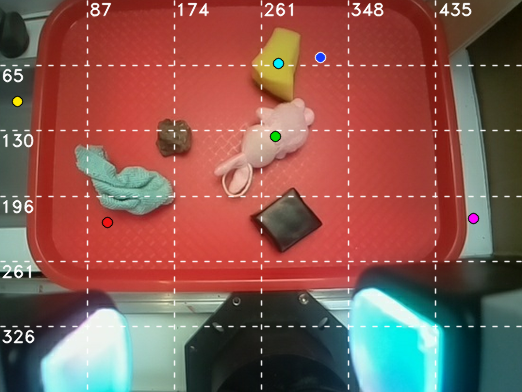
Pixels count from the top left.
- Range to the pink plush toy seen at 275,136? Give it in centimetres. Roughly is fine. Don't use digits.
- twenty-six centimetres
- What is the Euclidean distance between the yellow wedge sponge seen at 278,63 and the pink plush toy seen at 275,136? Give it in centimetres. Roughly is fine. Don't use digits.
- seven centimetres
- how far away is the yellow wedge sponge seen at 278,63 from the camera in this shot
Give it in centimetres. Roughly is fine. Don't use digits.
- twenty-seven centimetres
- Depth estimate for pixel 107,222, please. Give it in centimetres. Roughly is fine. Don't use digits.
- twenty-eight centimetres
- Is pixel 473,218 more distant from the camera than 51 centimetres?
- no
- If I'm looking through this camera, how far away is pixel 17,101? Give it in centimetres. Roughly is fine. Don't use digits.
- thirty centimetres
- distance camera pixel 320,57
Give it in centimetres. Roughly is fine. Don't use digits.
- thirty-one centimetres
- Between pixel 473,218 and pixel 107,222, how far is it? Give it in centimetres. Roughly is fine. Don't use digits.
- thirty-five centimetres
